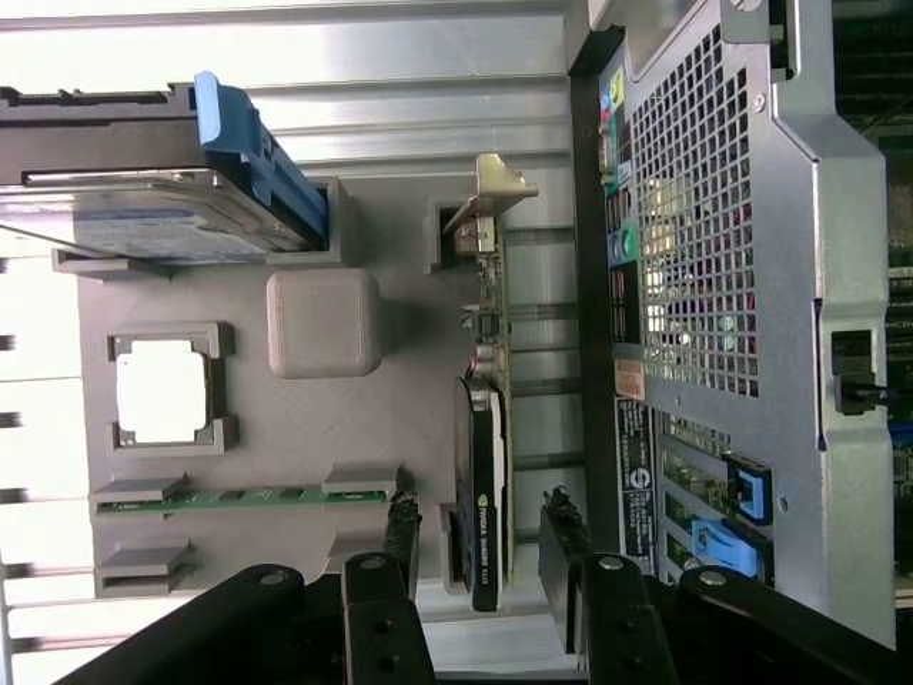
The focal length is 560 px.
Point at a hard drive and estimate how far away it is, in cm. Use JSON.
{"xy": [130, 214], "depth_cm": 17.0}
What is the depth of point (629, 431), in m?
0.28
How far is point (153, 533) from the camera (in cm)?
28.6
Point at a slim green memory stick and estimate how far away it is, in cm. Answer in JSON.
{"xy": [243, 498], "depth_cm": 27.0}
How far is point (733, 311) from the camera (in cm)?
16.6
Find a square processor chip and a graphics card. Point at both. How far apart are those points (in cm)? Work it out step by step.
Square processor chip: at (159, 396), depth: about 26.9 cm
Graphics card: at (487, 427), depth: about 21.4 cm
Offset in the image plane: about 15.5 cm
Depth offset = 26.9 - 21.4 = 5.5 cm
Straight-line distance = sqrt(offset in the image plane^2 + depth offset^2) = sqrt(15.5^2 + 5.5^2) = 16.4 cm
